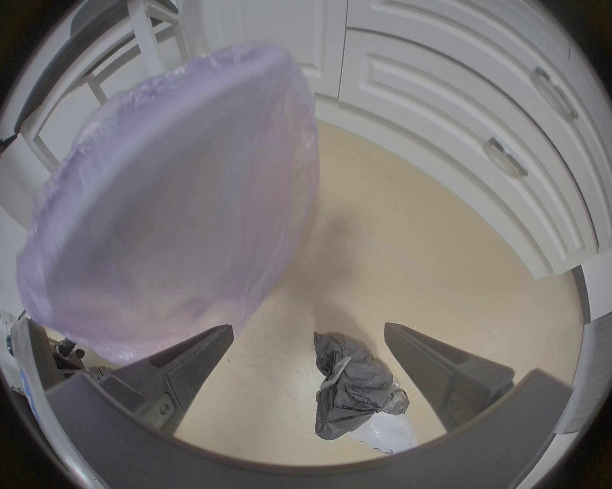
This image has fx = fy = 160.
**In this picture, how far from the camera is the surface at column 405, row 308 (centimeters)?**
It's about 22.9 centimeters away.

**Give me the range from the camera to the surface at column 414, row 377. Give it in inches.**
It's about 2.2 inches away.

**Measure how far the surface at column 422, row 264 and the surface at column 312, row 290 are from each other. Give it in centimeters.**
About 20.1 centimeters, straight-line.

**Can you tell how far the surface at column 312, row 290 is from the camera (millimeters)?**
Depth: 247 millimeters.

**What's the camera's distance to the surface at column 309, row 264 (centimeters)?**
Somewhere near 26.3 centimeters.

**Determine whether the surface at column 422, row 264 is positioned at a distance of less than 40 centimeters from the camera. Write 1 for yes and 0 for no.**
1

